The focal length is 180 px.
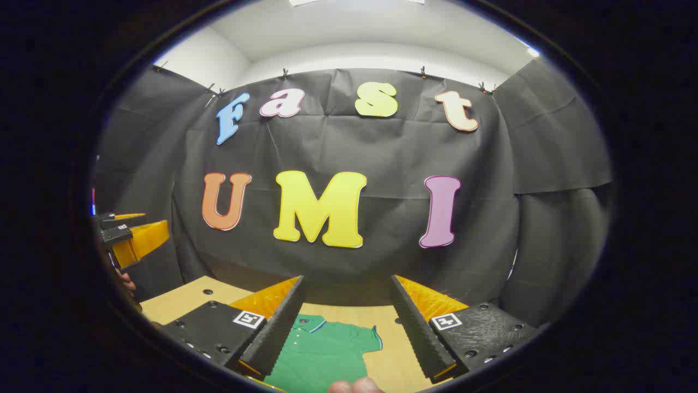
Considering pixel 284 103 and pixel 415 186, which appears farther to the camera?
pixel 284 103

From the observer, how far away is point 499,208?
22.22 inches

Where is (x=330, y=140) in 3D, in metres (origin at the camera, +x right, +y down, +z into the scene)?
(-0.080, -0.284, 0.685)

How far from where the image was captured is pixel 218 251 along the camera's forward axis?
0.616 metres

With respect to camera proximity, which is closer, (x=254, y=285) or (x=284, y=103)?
(x=254, y=285)

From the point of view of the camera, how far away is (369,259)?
611mm

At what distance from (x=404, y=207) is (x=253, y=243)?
24.53 inches

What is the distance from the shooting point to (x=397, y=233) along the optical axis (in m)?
0.608

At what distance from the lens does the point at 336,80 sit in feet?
2.511

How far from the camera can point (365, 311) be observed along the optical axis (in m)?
0.623

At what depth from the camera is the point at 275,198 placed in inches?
25.53

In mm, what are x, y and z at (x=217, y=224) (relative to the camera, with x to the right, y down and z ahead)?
(-613, 122, 629)

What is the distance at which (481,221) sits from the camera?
0.576 m

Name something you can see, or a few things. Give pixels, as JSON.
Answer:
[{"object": "shirt", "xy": [322, 352]}]

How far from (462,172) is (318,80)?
0.941 m

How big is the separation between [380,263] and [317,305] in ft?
1.239

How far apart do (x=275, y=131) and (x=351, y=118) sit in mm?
357
